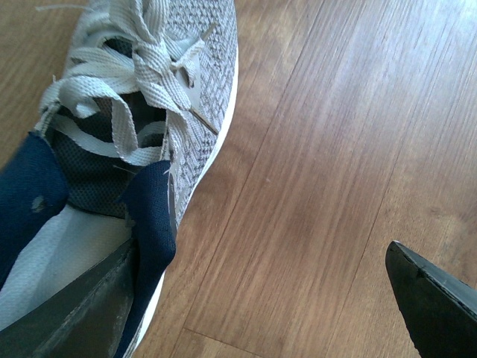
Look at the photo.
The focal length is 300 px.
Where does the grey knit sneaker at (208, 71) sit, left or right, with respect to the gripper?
left

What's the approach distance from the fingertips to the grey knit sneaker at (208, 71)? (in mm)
74

